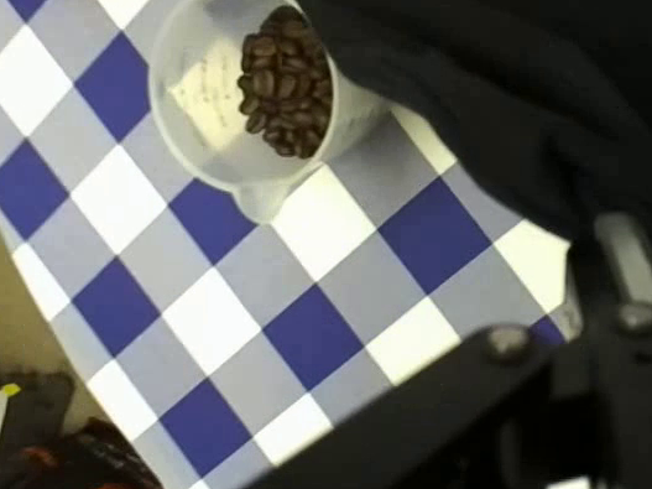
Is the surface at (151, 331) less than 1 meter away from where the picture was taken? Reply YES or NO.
YES
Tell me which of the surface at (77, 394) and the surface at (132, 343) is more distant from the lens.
The surface at (77, 394)
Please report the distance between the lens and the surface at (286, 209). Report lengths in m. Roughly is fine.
Approx. 0.46 meters
